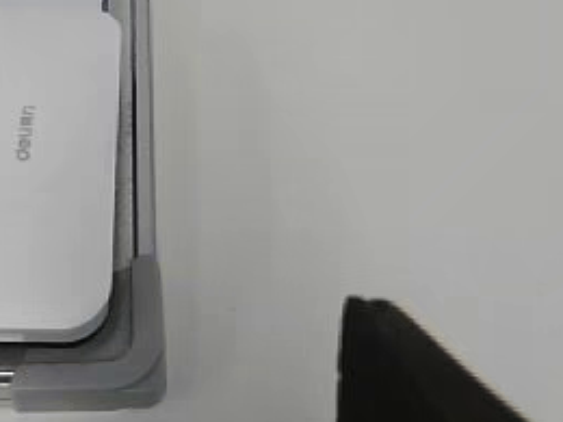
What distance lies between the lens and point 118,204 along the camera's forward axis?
372 mm

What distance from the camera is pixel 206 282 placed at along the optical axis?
1.204 ft

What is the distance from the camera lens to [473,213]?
39.8cm

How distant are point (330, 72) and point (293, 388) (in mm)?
139

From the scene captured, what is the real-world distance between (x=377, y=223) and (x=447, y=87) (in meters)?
0.075

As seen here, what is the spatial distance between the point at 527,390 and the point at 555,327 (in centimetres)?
2.7

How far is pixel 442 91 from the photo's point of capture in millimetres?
431

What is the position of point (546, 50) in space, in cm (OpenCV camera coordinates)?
(10.7, -6.6, 45.1)

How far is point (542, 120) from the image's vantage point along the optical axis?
42.8 centimetres

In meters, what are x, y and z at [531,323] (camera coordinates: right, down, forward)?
(0.082, 0.037, 0.375)

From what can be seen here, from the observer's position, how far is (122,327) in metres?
0.341

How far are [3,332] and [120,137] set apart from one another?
10.2 centimetres

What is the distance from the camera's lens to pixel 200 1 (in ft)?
1.457

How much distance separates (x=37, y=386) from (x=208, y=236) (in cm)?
8.5

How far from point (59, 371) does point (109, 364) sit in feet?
0.051

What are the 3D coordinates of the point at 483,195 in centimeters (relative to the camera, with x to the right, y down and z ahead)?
(7.3, -0.6, 40.3)

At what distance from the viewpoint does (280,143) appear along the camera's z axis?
0.406 meters

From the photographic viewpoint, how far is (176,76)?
0.419m
